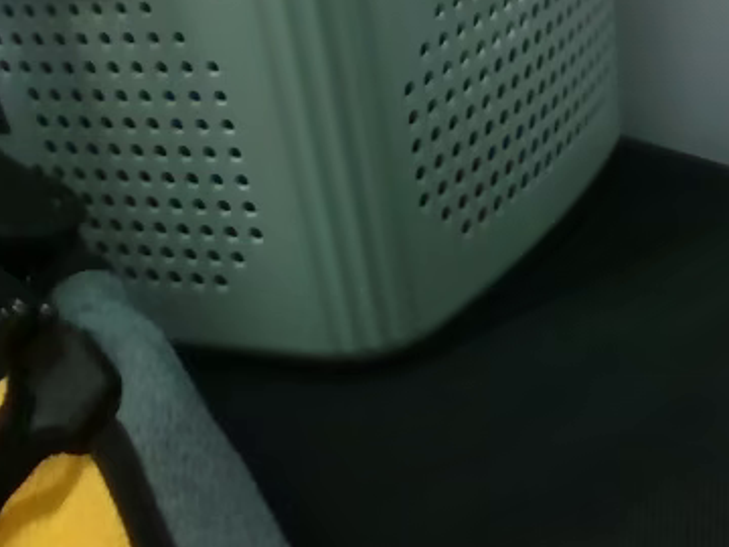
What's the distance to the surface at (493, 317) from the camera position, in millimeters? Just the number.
463
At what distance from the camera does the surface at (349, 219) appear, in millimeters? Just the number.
412
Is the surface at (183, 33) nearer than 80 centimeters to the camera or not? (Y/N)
Y.
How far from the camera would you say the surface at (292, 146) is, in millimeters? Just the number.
397
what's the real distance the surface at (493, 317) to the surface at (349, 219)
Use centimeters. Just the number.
8.2
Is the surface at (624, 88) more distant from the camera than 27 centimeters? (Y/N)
Y.
